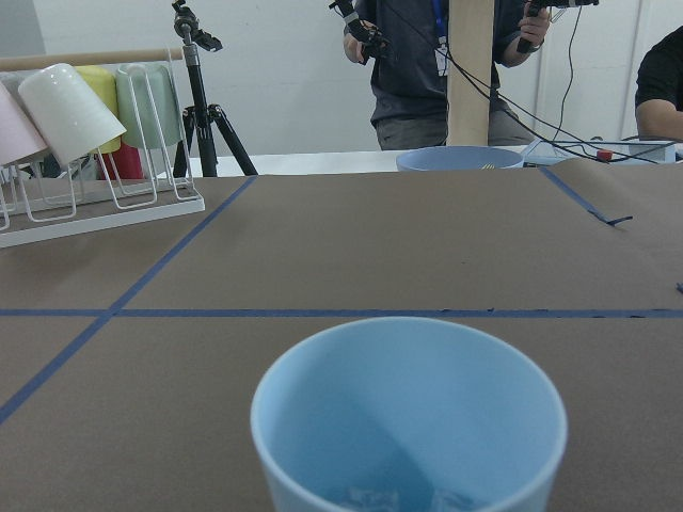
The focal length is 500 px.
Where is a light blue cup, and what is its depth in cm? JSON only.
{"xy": [409, 411], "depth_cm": 16.1}
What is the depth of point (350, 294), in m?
0.364
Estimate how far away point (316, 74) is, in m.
2.437
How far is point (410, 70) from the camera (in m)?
1.570
